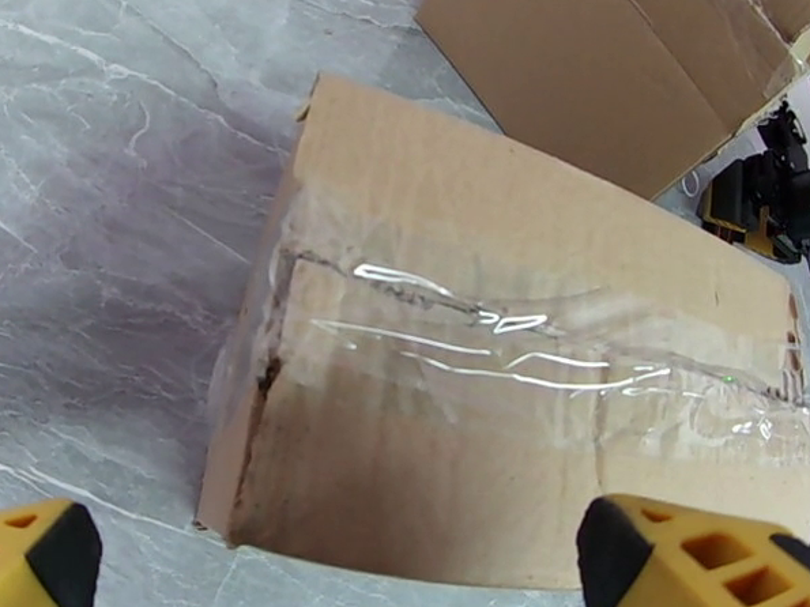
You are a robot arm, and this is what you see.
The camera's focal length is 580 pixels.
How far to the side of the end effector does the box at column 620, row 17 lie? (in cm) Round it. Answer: Probably 16cm to the right.
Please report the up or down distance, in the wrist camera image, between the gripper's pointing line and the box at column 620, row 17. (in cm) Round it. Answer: Offset is 8cm up.
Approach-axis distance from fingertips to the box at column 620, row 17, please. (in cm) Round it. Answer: Approx. 25cm.
